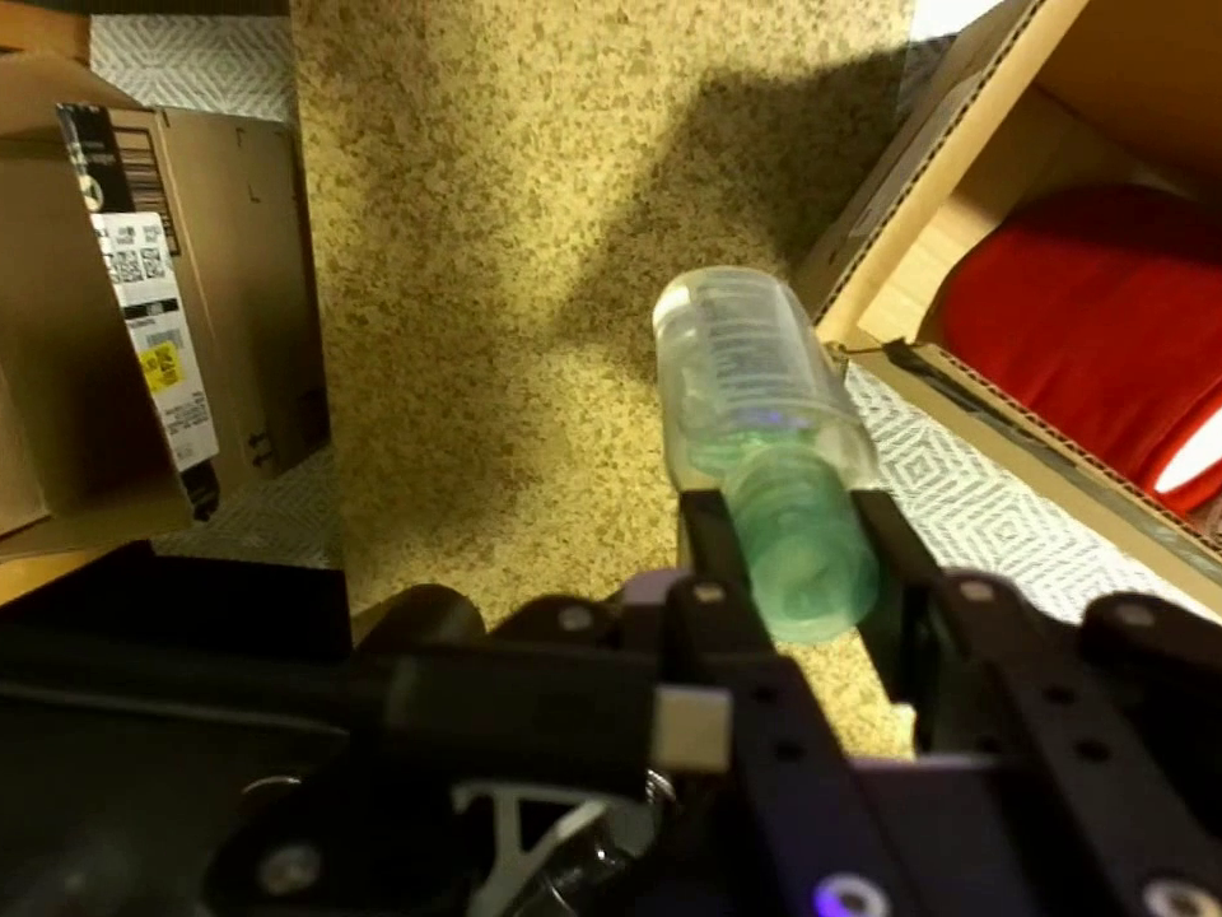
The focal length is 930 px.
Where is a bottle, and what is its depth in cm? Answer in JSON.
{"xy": [770, 443], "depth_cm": 16.8}
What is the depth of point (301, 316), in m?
0.732
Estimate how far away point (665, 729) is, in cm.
9.5
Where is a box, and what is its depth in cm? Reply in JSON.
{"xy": [12, 392], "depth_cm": 64.0}
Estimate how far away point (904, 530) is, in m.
0.153
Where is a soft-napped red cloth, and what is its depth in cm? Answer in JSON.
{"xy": [1127, 303], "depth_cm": 44.4}
